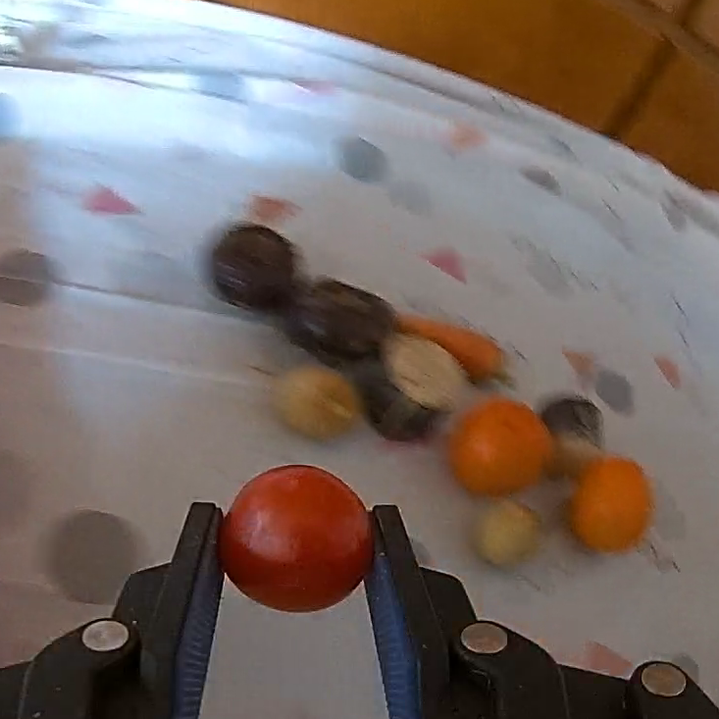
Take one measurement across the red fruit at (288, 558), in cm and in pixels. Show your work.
Real size ≈ 2.8 cm
Endpoints: (265, 606), (331, 475)
Size in the image = sqrt((331 - 265)^2 + (606 - 475)^2) = 147 px
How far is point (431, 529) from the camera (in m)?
0.211
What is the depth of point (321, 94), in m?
0.331
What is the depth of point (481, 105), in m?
0.441
